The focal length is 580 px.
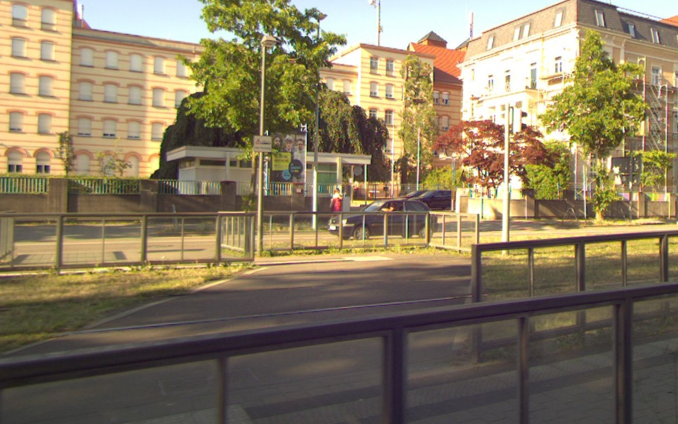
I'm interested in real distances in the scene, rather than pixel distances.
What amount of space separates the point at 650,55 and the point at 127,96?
59326 millimetres

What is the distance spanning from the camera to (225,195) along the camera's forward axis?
89.8 feet

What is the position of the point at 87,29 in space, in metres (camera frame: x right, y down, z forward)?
(-28.99, -20.57, 71.15)

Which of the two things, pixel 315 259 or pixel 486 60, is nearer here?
pixel 315 259

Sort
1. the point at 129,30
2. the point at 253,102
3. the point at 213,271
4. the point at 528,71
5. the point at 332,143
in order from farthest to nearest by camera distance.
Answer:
the point at 129,30
the point at 528,71
the point at 332,143
the point at 253,102
the point at 213,271

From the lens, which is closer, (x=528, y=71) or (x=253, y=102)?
(x=253, y=102)

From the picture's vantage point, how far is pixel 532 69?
178 ft

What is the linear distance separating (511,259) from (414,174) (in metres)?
56.6

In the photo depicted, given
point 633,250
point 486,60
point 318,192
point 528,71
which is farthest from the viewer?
point 486,60

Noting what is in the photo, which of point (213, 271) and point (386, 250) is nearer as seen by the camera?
point (213, 271)

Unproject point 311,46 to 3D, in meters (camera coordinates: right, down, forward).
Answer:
(-0.96, -5.74, 20.85)

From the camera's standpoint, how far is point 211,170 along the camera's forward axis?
101ft

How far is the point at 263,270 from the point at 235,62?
51.5ft

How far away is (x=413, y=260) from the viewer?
11190 millimetres

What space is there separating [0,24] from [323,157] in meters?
51.9

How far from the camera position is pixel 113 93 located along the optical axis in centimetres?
7265

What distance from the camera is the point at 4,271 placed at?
968cm

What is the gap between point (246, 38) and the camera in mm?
22621

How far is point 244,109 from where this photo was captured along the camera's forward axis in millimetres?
22152

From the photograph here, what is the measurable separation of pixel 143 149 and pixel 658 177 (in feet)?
193

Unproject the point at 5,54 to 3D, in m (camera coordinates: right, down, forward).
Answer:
(-35.69, -16.57, 67.49)

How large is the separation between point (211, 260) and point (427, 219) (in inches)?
241

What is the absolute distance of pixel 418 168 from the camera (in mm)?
67603
